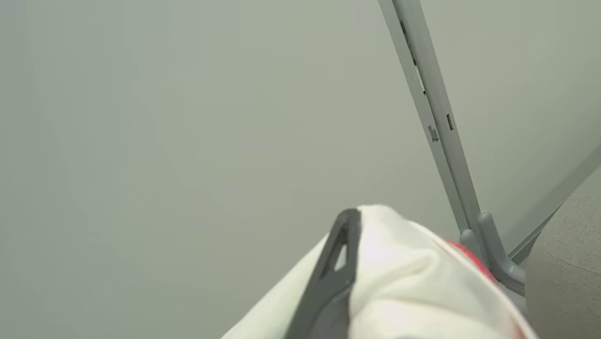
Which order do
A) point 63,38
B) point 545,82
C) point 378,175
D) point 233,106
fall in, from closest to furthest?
point 63,38 < point 233,106 < point 378,175 < point 545,82

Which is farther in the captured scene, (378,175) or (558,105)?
(558,105)

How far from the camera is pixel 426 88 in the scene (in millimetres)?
773

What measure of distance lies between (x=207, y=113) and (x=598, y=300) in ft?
2.057

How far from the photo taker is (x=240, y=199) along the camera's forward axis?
2.145 ft

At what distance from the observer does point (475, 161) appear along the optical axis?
0.851m

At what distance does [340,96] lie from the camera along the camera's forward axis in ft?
2.305

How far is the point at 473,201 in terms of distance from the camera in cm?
86.2

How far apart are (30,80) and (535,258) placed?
29.70 inches

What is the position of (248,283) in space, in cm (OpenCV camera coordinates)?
(-9.0, 19.9, 67.6)

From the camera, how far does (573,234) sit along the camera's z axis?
0.543m

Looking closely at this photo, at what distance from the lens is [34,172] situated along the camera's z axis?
0.529 m

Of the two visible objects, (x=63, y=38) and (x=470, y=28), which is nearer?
(x=63, y=38)

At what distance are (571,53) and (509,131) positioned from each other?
27.4cm

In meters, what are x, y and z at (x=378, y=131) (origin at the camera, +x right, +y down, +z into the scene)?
(0.150, -0.073, 0.745)

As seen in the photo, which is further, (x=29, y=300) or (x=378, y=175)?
(x=378, y=175)

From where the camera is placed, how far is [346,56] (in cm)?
69.6

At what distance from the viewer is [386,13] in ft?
2.348

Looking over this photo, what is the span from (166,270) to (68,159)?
8.19 inches

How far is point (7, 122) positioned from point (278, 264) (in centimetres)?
42.2

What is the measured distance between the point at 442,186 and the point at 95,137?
645 mm

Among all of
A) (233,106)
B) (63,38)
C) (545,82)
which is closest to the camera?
(63,38)

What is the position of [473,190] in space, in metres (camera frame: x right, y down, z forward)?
(0.402, 0.045, 0.856)
